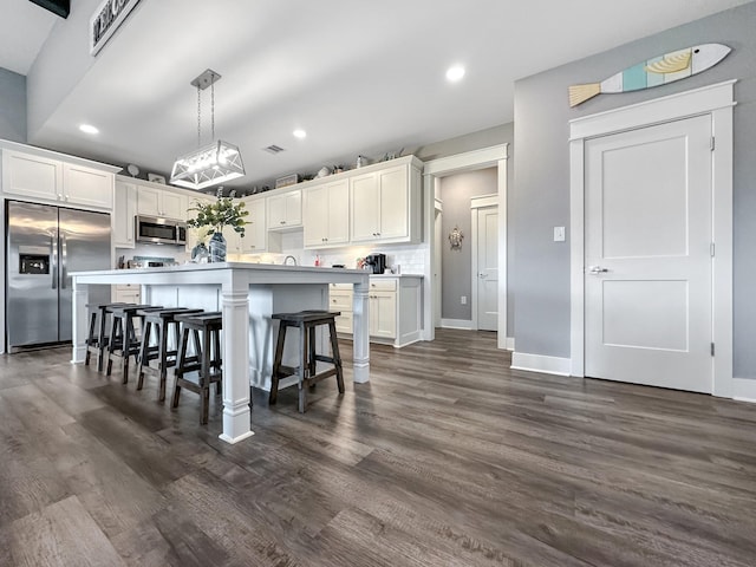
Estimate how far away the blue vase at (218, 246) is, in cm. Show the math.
Edges: (216, 231), (218, 262)
Real span ≈ 22.6 cm
Span in the image = √((218 − 216)² + (262 − 231)²) = 31 px
Focal length ≈ 320 px
Distance = focal length × real span / span in the image = 320 × 22.6 / 31 = 233.3 cm
